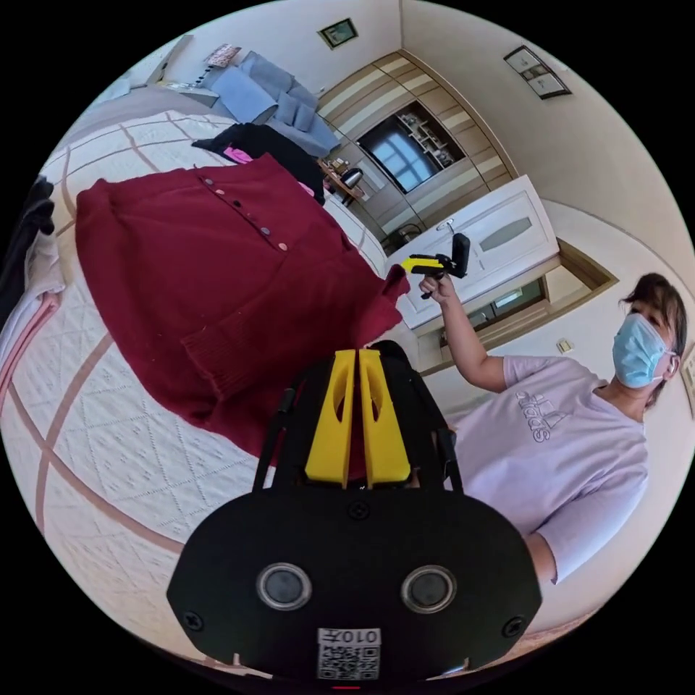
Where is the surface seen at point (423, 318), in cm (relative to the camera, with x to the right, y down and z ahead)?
(91.4, -45.1, 238.6)

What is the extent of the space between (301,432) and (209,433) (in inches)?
5.49

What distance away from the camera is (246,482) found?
158 mm

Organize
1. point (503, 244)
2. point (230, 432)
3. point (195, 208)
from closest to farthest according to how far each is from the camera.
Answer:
point (230, 432) → point (195, 208) → point (503, 244)

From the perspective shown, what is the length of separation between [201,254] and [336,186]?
250.7 centimetres

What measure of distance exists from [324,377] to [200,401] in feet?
0.419

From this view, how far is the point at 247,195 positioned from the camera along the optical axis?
0.298 m

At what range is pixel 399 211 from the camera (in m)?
2.892

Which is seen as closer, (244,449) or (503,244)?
(244,449)

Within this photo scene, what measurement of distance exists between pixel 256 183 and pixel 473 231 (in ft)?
6.845

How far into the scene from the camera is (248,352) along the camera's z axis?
19.3cm

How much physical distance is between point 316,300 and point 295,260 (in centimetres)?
8.5

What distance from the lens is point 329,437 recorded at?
0.240 ft

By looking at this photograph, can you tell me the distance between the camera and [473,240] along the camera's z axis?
63.74 inches

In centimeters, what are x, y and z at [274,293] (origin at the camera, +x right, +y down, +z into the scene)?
(-10.0, -8.1, 25.1)

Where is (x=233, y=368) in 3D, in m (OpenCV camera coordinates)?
(-0.109, 0.013, 0.171)

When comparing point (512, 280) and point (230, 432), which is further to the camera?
point (512, 280)

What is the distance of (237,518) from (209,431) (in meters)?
0.139

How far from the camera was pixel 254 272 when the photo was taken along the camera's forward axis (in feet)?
0.831

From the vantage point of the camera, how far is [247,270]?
24.4 centimetres

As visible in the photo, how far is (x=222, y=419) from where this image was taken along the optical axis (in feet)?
0.495

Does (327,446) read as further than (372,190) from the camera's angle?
No

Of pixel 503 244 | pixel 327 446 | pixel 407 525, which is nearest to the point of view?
pixel 407 525
